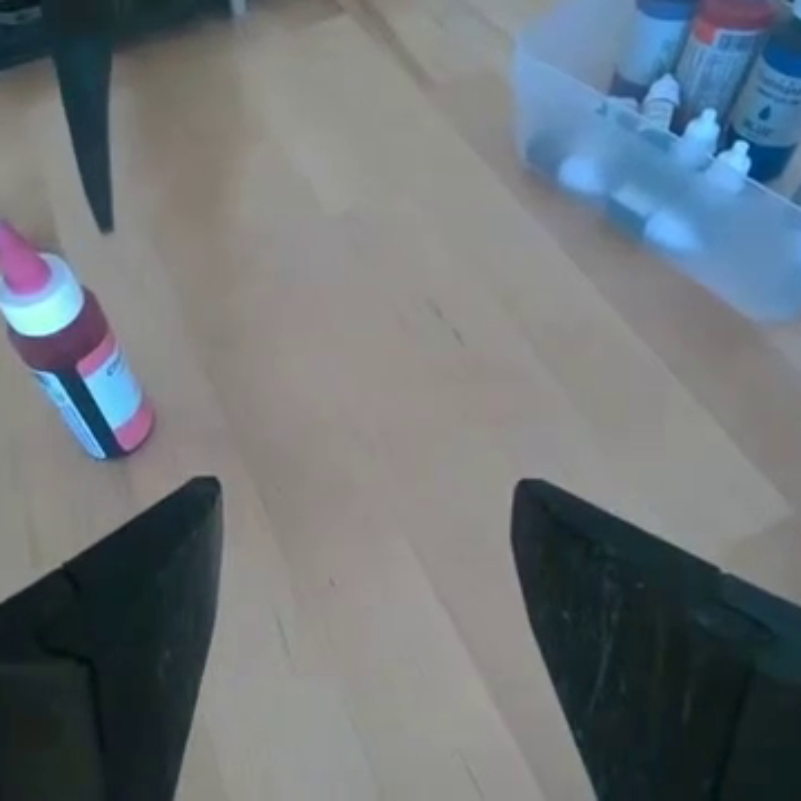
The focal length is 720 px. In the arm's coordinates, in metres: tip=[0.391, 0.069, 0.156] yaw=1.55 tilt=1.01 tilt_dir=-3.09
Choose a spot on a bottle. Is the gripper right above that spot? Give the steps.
Bottle: pixel (58, 332)
Spot straight below the gripper: (400, 746)
Offset right in the image ≈ -0.106 m
Offset up in the image ≈ 0.118 m
Image right, in the arm's axes = (cos(yaw), sin(yaw)) = (cos(1.55), sin(1.55)) = (0.021, 1.000)
Image up, in the arm's axes = (-sin(yaw), cos(yaw)) = (-1.000, 0.021)
Move = offset right × image right + offset up × image up = -0.106 × (0.021, 1.000) + 0.118 × (-1.000, 0.021) = (-0.120, -0.104) m
New position = tip + move = (0.391, 0.069) + (-0.120, -0.104) = (0.271, -0.035) m
Distance to move = √((-0.120)² + (-0.104)²) = 0.159 m
Lined up (within 0.02 m)? 0.159 ≥ 0.02, so no
